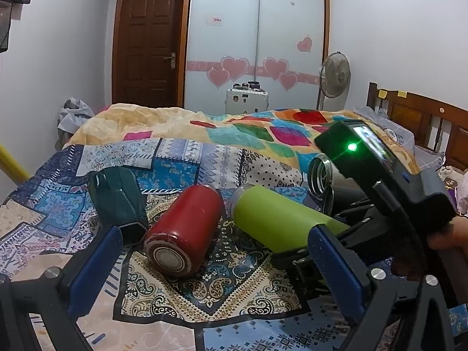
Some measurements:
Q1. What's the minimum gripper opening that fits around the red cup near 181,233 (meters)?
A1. About 0.058 m

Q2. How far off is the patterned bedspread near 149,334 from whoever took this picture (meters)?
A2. About 0.135 m

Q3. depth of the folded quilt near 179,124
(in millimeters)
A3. About 707 mm

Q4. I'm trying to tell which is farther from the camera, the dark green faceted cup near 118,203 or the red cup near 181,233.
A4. The dark green faceted cup

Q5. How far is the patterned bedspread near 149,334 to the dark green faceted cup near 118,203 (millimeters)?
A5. About 149 mm

